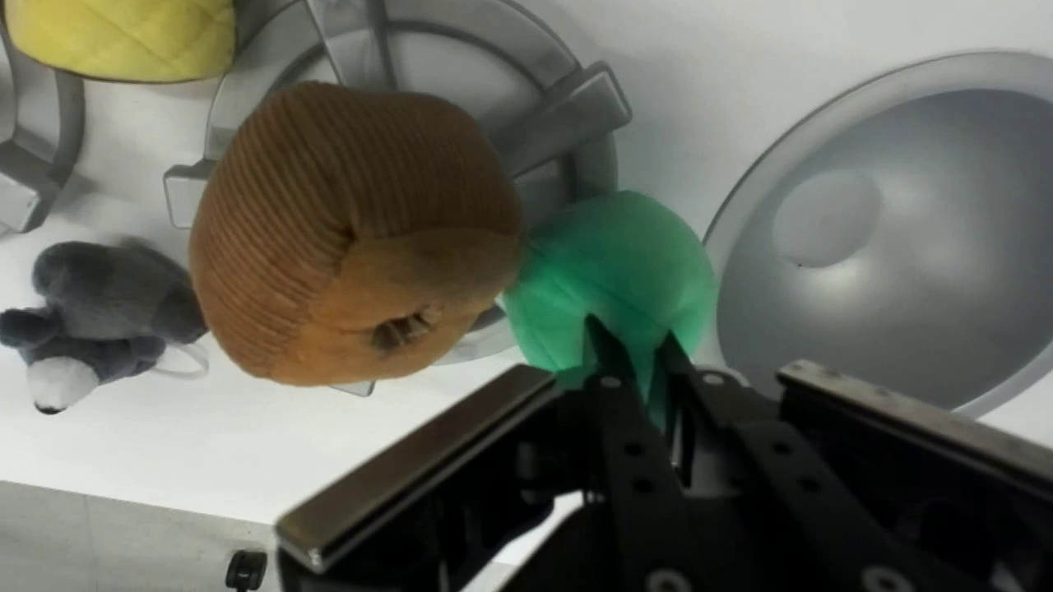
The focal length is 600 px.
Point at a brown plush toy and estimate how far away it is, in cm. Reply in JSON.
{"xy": [359, 220], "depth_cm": 11.9}
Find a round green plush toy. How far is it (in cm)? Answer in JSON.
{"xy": [615, 265], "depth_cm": 15.5}
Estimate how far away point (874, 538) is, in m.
0.077
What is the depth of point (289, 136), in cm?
12.3
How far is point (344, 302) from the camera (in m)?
0.125
